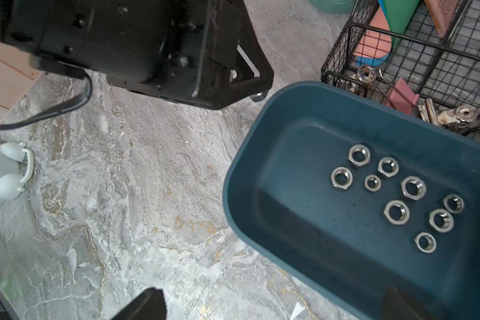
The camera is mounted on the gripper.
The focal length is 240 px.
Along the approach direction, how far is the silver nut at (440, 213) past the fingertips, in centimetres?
13.8
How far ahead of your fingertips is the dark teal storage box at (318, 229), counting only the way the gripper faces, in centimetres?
14.7
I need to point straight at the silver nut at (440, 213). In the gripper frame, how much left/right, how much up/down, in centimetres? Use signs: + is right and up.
(+16.7, -6.5)
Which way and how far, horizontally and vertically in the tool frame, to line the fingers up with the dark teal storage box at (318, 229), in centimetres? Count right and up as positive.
(+4.6, -9.4)
